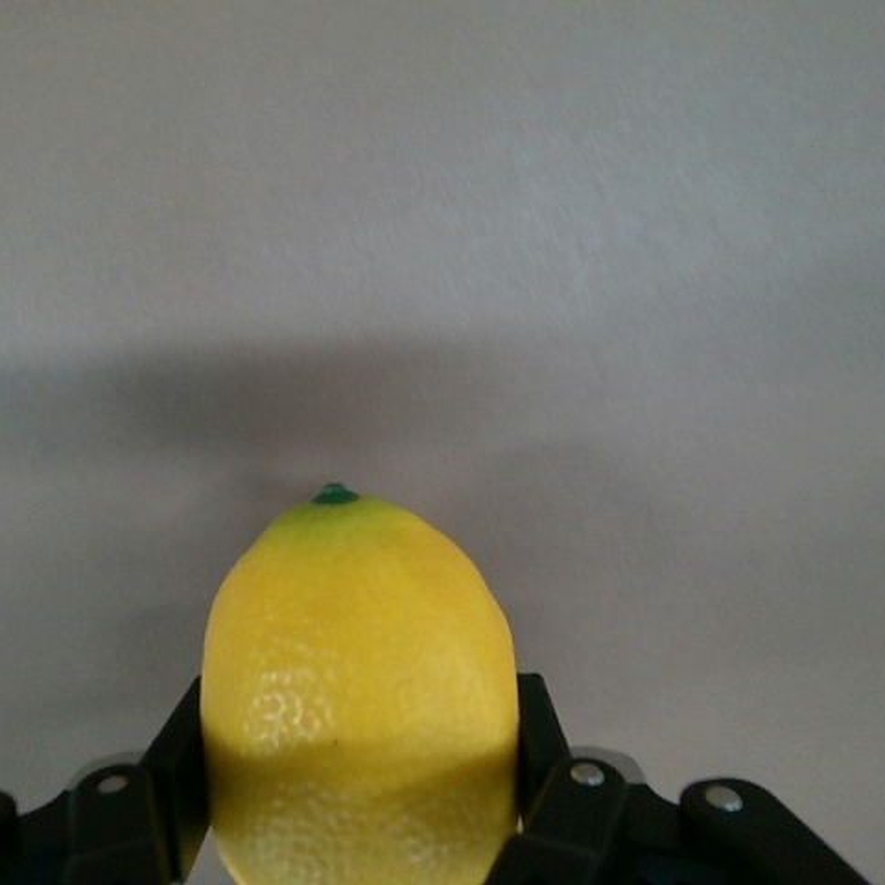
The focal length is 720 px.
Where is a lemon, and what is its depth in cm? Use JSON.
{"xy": [360, 673], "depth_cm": 11.1}
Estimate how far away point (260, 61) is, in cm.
17.0
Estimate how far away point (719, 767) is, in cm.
20.0
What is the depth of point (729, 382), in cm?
18.2
